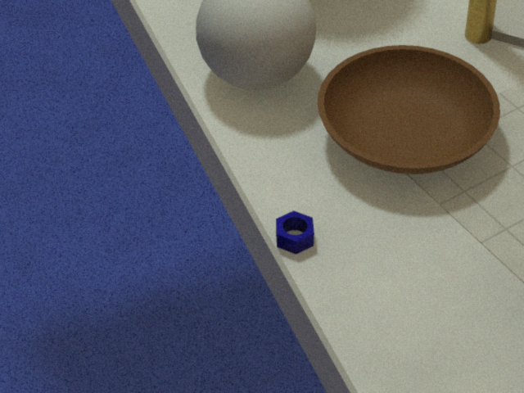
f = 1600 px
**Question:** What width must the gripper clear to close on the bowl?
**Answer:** Somewhere near 82 millimeters.

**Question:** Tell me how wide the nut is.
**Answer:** I'd estimate 16 millimeters.

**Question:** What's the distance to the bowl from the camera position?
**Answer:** Maybe 753 millimeters.

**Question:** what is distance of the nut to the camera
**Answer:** About 701 millimeters.

